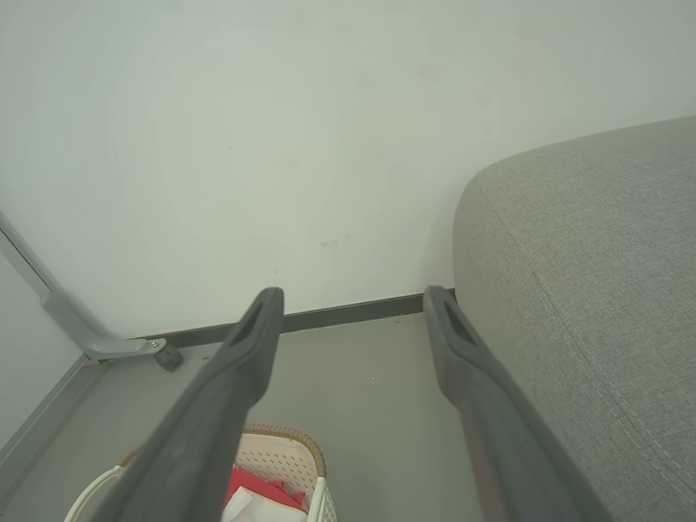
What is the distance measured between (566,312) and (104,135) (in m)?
0.704

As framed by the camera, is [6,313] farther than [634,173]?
Yes

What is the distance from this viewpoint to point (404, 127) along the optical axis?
546 mm

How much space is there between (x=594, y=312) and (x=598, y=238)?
0.255 ft

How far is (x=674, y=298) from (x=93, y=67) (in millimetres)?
746

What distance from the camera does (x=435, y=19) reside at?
472 mm

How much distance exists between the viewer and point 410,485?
457mm

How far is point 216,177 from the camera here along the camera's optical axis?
62.0 centimetres

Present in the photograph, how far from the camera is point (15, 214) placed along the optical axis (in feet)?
2.272

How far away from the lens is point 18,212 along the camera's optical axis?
688 mm

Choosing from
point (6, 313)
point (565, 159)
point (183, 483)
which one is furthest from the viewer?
point (6, 313)

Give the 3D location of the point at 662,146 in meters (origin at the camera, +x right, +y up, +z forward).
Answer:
(0.330, 0.121, 0.347)

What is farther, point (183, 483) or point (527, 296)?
point (527, 296)

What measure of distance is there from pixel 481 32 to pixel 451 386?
537 millimetres

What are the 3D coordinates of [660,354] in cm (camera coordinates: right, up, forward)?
(18.1, -5.3, 18.4)

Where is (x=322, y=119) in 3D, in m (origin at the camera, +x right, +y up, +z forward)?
(-0.037, 0.216, 0.554)

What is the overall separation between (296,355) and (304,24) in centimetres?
56.7

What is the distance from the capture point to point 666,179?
0.297m

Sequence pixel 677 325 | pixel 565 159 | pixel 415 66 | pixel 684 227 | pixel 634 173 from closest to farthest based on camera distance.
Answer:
pixel 677 325, pixel 684 227, pixel 634 173, pixel 565 159, pixel 415 66

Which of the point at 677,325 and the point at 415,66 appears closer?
the point at 677,325

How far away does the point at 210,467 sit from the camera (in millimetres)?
61

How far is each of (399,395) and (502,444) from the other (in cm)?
56.3

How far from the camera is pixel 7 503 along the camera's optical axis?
1.935ft
